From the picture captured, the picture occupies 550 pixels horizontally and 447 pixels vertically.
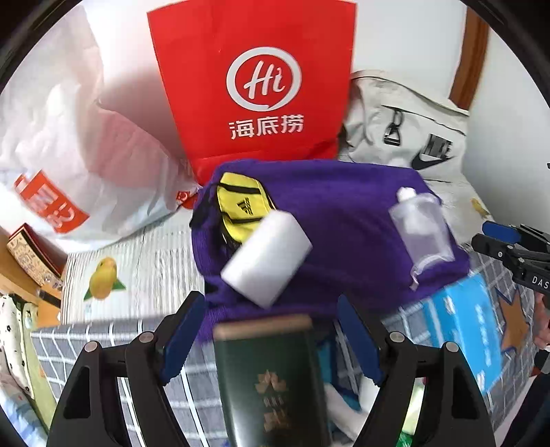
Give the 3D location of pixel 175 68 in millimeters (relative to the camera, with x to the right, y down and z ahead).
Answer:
(-103, -182, 153)

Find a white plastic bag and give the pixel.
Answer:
[69,155]

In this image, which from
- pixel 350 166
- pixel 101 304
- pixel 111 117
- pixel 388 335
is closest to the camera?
pixel 388 335

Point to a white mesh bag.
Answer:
[421,229]

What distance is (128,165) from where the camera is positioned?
18.7 cm

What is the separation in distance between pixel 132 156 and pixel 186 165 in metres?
0.113

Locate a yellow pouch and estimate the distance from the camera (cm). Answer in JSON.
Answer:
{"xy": [242, 206], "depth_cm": 25.0}

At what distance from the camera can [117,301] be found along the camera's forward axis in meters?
0.212

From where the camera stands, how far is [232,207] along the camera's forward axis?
9.46 inches

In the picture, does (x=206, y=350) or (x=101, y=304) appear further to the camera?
(x=101, y=304)

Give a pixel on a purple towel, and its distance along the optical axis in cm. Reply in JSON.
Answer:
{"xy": [344, 206], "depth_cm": 28.5}

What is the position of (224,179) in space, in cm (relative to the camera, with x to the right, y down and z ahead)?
(-5.8, -7.4, 25.2)

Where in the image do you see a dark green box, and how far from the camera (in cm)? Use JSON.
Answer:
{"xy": [272, 382], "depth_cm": 12.7}

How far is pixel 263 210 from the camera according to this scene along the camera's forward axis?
25.9 centimetres

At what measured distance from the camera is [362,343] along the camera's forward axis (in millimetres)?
76

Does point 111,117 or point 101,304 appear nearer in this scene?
point 111,117

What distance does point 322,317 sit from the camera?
0.178m

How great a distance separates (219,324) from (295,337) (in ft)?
0.195

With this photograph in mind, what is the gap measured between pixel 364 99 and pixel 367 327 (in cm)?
32.9

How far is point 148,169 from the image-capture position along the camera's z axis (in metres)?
0.221

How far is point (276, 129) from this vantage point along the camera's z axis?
0.827 ft

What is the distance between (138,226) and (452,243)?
0.443 metres

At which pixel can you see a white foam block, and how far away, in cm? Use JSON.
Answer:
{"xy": [266, 258], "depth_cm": 17.9}
